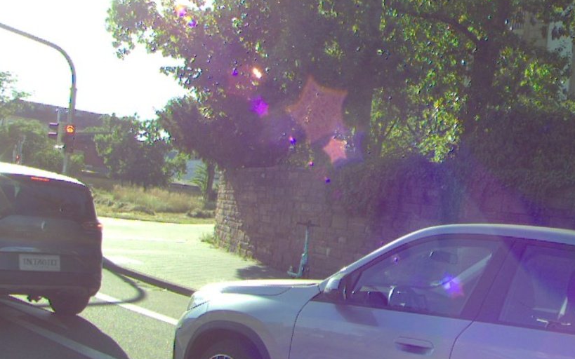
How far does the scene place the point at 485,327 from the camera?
11.0 feet

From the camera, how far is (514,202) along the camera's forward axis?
10.9m

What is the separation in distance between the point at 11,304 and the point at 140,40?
866 cm

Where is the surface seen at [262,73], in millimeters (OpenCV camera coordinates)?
(-678, -2942, 20441)

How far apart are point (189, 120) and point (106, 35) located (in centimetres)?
479

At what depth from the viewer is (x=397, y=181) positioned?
12997mm

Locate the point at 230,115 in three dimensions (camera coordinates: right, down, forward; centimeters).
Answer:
(-158, -176, 2039)

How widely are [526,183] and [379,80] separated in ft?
20.3

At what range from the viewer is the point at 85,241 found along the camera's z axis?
7935mm

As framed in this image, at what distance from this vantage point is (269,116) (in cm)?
1827

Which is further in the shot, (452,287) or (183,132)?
(183,132)

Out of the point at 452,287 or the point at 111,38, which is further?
the point at 111,38

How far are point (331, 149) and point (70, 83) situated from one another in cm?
970

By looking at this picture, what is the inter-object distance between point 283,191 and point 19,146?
64.2m

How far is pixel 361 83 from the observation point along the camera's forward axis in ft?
50.0

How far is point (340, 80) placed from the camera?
53.6ft

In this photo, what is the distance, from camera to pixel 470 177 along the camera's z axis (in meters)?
11.6

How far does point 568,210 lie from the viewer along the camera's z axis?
1024 cm

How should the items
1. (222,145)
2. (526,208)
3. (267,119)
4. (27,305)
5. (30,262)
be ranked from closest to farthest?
1. (30,262)
2. (27,305)
3. (526,208)
4. (267,119)
5. (222,145)

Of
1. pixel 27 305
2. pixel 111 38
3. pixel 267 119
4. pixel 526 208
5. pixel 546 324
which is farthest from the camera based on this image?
pixel 267 119

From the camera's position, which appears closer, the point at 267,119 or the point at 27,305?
the point at 27,305

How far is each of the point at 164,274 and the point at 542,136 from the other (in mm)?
7534

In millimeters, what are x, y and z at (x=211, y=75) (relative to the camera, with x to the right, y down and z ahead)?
(-1927, -2613, 18756)
